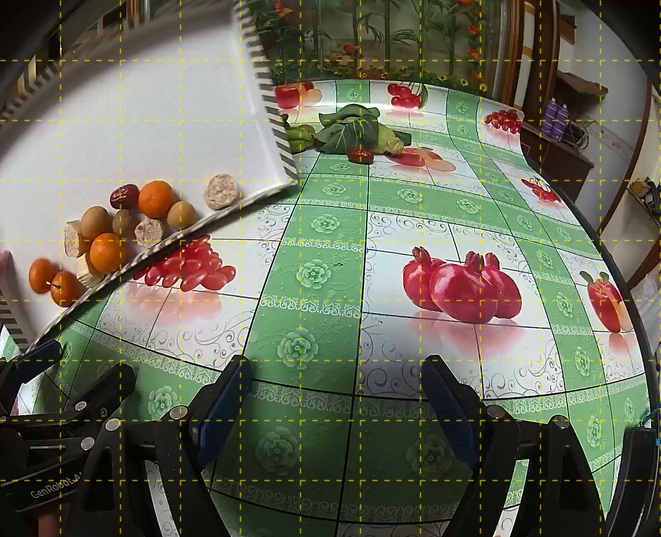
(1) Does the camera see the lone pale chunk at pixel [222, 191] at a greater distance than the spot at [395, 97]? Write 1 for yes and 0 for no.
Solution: 0
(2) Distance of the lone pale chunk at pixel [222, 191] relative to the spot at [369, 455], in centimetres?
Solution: Approx. 19.6 cm.
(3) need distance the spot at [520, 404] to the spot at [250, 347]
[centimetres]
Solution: Approx. 15.1 cm.
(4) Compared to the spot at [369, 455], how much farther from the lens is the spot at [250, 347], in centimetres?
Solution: Approx. 3.2 cm.
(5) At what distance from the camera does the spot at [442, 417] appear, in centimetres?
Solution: Approx. 8.6 cm.
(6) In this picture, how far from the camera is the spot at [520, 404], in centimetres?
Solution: Approx. 10.1 cm.
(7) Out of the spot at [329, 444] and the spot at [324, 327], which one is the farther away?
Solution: The spot at [324, 327].
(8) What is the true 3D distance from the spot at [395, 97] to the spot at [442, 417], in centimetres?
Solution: Approx. 46.6 cm.
